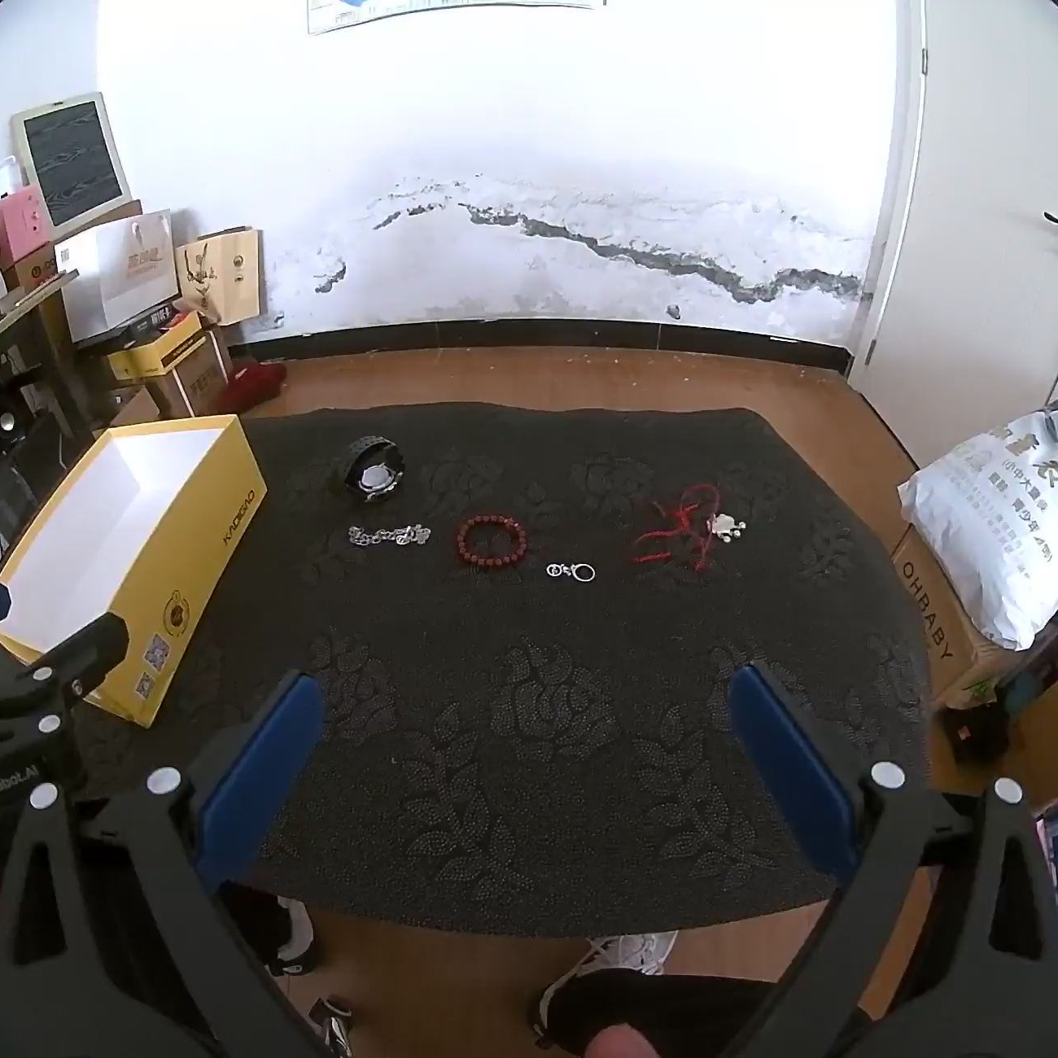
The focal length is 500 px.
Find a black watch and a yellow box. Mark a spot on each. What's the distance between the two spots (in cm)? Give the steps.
Black watch: at (369, 468), depth ≈ 48.9 cm
Yellow box: at (115, 531), depth ≈ 47.6 cm
Difference across the image ≈ 37.0 cm
Depth difference = 48.9 − 47.6 = 1.3 cm
Total distance = √(difference across the image² + depth difference²) = √(37.0² + 1.3²) = 37.0 cm
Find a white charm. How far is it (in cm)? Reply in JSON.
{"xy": [726, 526], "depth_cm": 47.2}
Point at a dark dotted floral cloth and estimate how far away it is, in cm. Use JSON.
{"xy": [526, 758], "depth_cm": 32.4}
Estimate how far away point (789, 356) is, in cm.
164.3
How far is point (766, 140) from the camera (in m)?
1.086
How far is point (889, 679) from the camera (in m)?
0.341
